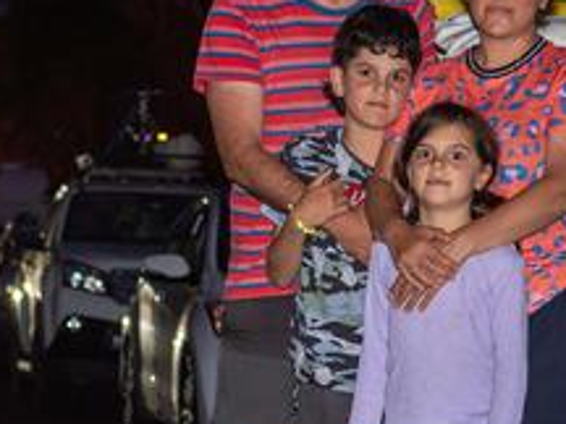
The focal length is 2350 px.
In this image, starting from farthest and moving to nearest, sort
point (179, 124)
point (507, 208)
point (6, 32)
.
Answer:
1. point (6, 32)
2. point (179, 124)
3. point (507, 208)

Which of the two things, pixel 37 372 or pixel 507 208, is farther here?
pixel 37 372

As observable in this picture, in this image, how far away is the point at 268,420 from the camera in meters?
5.84

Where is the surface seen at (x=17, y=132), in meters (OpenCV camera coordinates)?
(-7.30, -2.19, 64.70)

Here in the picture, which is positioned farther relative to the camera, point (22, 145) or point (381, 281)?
point (22, 145)

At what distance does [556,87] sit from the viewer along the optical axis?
5383 mm

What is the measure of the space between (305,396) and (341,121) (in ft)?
2.25

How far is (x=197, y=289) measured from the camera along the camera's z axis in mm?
12866

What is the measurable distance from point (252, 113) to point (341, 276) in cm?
49

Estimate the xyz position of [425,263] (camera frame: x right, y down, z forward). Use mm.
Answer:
(311, 111, 5131)

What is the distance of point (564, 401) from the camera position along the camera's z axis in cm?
539

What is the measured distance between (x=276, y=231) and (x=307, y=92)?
0.35 metres

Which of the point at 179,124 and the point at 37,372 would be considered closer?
the point at 37,372

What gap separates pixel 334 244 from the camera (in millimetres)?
5594

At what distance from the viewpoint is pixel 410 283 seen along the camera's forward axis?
5.20m

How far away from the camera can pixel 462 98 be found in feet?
18.3

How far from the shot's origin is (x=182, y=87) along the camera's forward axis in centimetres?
4103

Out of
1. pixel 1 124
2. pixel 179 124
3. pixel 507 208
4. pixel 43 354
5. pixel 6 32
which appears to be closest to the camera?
pixel 507 208

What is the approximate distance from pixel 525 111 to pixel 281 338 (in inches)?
35.4

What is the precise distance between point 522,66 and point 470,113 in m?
0.37

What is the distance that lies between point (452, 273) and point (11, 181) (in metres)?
32.5

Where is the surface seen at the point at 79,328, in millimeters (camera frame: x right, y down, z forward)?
(-1553, 892, 18052)

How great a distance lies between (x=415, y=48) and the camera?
552cm
